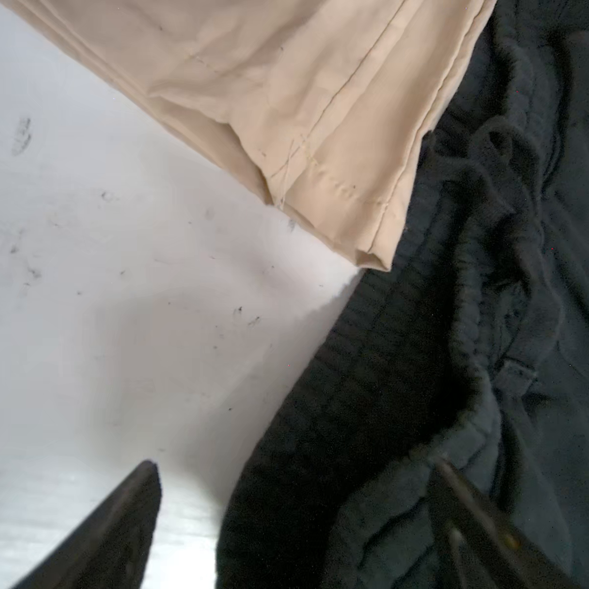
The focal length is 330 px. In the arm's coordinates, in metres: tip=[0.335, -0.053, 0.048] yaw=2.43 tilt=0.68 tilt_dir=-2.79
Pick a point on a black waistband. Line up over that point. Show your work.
Black waistband: at (460, 306)
Where the gripper would land: (251, 436)
Error right in the image ≈ 0.086 m
Error up in the image ≈ 0.049 m
Image right, in the arm's axes = (cos(yaw), sin(yaw)) = (cos(2.43), sin(2.43)) = (-0.757, 0.653)
Image up, in the arm's axes = (-sin(yaw), cos(yaw)) = (-0.653, -0.757)
Move = error right · image right + error up · image up = 0.086 · (-0.757, 0.653) + 0.049 · (-0.653, -0.757) = (-0.097, 0.019) m
New position = tip + move = (0.335, -0.053) + (-0.097, 0.019) = (0.238, -0.034) m
Length of the move = √((-0.097)² + 0.019²) = 0.099 m
Lined up before the move (within 0.02 m)? 0.099 ≥ 0.02, so no
